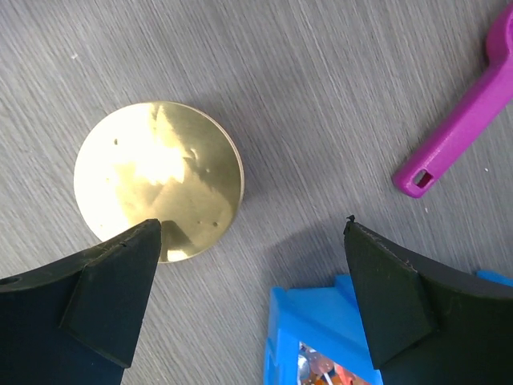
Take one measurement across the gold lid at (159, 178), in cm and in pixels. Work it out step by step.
Physical size ~ 8.2 cm
Edges: (80, 151), (238, 206)
Size in the image = sqrt((238 - 80)**2 + (206 - 151)**2) = 167 px
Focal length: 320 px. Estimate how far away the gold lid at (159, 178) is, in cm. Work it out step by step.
Distance = focal length * physical size / size in the image = 320 * 8.2 / 167 = 15.7 cm
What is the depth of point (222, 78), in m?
0.220
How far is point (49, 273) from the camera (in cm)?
8.3
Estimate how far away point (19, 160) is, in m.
0.208
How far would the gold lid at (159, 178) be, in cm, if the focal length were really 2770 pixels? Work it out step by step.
Distance = focal length * physical size / size in the image = 2770 * 8.2 / 167 = 136.0 cm
